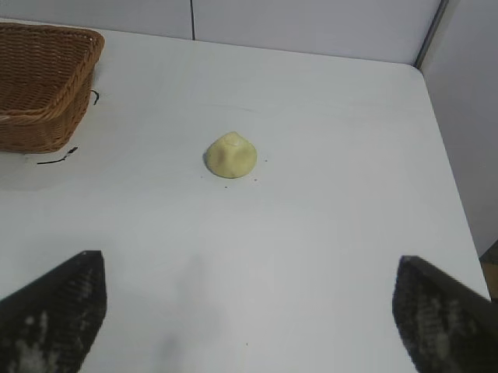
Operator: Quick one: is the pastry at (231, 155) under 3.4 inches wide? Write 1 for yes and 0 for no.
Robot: 1
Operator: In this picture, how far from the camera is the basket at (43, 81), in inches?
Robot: 22.8 inches
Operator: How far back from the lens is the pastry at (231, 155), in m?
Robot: 0.457 meters
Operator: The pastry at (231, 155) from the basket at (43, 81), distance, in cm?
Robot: 32.2 centimeters
